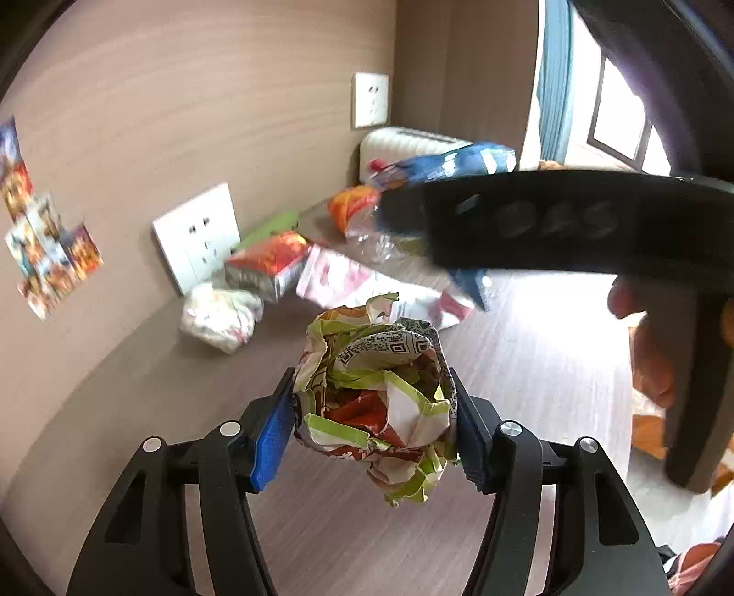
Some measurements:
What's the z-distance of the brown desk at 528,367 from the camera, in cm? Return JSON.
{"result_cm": 19.2}
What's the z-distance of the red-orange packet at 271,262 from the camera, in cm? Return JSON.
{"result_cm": 20.6}
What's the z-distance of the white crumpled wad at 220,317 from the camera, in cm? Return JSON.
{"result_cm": 18.9}
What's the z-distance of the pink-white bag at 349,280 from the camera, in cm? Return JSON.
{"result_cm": 22.4}
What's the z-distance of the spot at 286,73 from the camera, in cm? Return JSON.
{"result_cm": 22.1}
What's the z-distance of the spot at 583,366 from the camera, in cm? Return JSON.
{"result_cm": 18.9}
